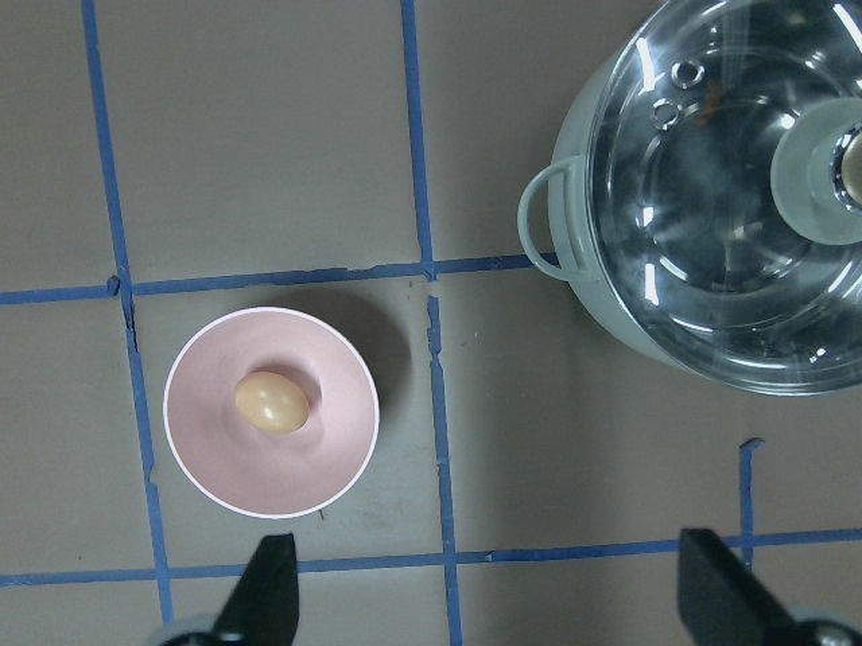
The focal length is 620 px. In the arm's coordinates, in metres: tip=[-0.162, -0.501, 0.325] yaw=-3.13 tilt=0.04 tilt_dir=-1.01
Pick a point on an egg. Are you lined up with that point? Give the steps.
Egg: pixel (274, 403)
Spot straight below the gripper: (463, 366)
Error right in the image: about -0.140 m
Error up in the image: about -0.018 m
Image right, in the arm's axes = (cos(yaw), sin(yaw)) = (cos(-3.13), sin(-3.13)) = (-1.000, -0.012)
Image up, in the arm's axes = (-sin(yaw), cos(yaw)) = (0.012, -1.000)
Move = error right * image right + error up * image up = -0.140 * (-1.000, -0.012) + (-0.018) * (0.012, -1.000) = (0.140, 0.020) m
Target = tip + move = (-0.162, -0.501) + (0.140, 0.020) = (-0.022, -0.481) m
Length of the move = sqrt(0.140^2 + 0.020^2) = 0.141 m
Lined up (within 0.02 m)? 0.141 >= 0.02, so no
